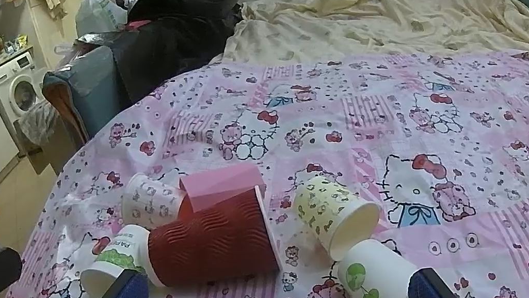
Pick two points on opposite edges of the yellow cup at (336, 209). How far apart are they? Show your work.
Real size ≈ 5.9 cm
Edge pixels: (309, 231), (357, 194)
Size in pixels = √((357 − 309)² + (231 − 194)²) = 61 px
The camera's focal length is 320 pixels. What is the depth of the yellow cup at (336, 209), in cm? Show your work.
Depth = focal length × real size / size in pixels = 320 × 5.9 / 61 = 31.0 cm
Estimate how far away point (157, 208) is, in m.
0.345
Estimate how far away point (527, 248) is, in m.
0.252
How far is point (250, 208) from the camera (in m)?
0.281
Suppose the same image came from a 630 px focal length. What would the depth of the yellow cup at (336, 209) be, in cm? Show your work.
Depth = focal length × real size / size in pixels = 630 × 5.9 / 61 = 60.9 cm
